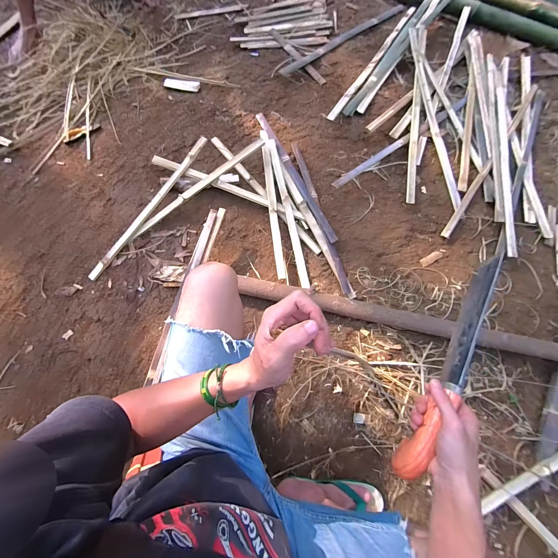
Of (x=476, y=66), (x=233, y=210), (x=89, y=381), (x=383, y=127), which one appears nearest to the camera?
(x=89, y=381)

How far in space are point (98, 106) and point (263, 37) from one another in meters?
0.838

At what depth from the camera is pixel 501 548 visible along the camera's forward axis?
0.732m

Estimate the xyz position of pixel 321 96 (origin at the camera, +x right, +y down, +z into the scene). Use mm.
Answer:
(191, -819, 1212)

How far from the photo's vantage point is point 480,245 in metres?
1.012

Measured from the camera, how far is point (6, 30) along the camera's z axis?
1.280 m

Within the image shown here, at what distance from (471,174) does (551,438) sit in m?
0.935

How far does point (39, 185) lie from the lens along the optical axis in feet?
3.434

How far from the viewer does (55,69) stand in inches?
45.55

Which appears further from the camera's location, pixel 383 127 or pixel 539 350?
pixel 383 127

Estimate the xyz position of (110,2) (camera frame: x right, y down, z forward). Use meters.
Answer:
(-0.848, -1.396, 1.359)

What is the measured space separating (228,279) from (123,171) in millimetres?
868

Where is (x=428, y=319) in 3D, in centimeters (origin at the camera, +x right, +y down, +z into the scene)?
(47.7, 12.9, 86.2)

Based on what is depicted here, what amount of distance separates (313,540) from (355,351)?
501 millimetres

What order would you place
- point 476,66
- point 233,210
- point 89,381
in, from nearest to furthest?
1. point 89,381
2. point 233,210
3. point 476,66

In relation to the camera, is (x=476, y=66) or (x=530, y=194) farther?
(x=476, y=66)

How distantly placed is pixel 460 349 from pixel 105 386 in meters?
0.934

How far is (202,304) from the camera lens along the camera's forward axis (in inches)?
19.13

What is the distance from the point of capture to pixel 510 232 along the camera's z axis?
39.00 inches

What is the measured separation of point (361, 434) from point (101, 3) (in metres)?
2.228

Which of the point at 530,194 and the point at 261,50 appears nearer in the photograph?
the point at 530,194

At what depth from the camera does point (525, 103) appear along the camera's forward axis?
3.962 feet

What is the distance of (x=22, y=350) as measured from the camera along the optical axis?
853 millimetres
